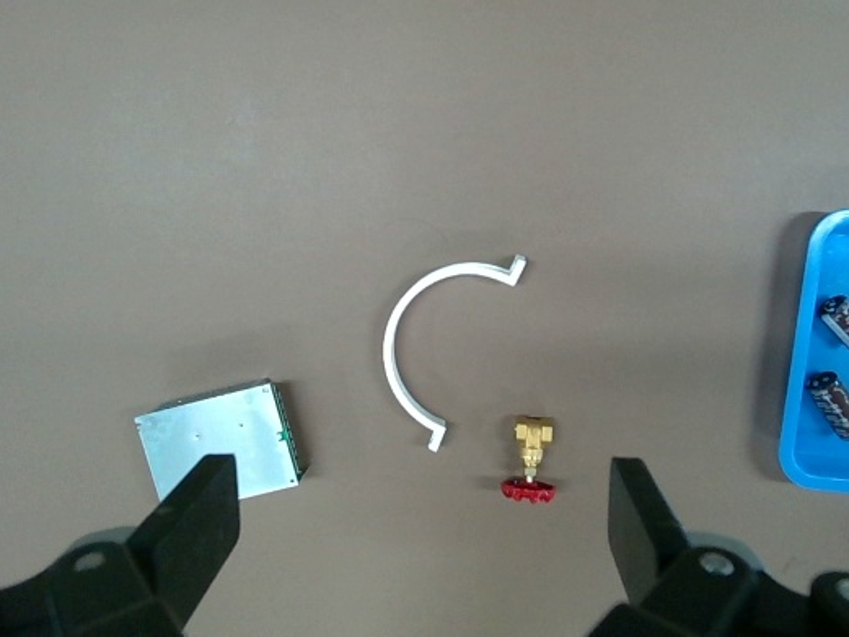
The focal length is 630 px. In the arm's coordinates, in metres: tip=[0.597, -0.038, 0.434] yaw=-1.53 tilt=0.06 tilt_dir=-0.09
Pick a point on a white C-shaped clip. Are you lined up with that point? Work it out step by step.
White C-shaped clip: pixel (510, 274)
Where the gripper would land: (449, 305)
Error right in the image ≈ 0.057 m
Error up in the image ≈ 0.030 m
Image right, in the arm's axes = (cos(yaw), sin(yaw)) = (cos(-1.53), sin(-1.53)) = (0.041, -0.999)
Image up, in the arm's axes = (-sin(yaw), cos(yaw)) = (0.999, 0.041)
Move = error right * image right + error up * image up = 0.057 * (0.041, -0.999) + 0.030 * (0.999, 0.041) = (0.032, -0.056) m
Target = tip + move = (0.597, -0.038) + (0.032, -0.056) = (0.629, -0.094) m
Length of the move = sqrt(0.032^2 + (-0.056)^2) = 0.064 m
Lined up (within 0.02 m)? 0.064 >= 0.02, so no
